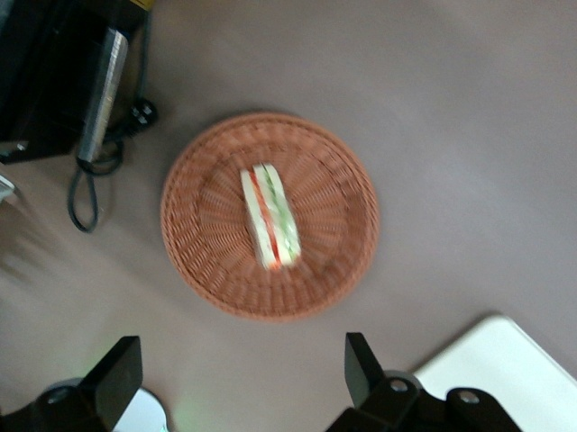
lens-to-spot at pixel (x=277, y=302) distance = 52.9 cm
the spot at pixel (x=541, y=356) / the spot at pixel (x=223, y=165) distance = 58.6 cm
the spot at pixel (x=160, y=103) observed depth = 48.9 cm
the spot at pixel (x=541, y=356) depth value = 56.1 cm
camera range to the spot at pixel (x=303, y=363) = 59.9 cm
